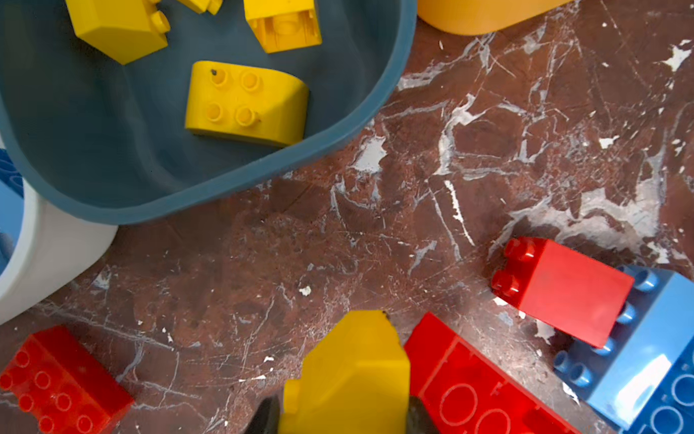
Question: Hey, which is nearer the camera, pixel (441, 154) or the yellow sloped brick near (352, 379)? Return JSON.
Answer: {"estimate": "yellow sloped brick near (352, 379)"}

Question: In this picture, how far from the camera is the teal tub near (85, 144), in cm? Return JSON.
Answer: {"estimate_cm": 15.5}

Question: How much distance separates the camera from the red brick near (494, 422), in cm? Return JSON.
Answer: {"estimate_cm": 13.7}

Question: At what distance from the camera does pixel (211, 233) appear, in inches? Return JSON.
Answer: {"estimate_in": 7.6}

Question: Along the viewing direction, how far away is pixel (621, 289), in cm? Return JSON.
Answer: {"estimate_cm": 14.4}

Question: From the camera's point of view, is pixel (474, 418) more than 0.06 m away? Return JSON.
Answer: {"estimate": true}

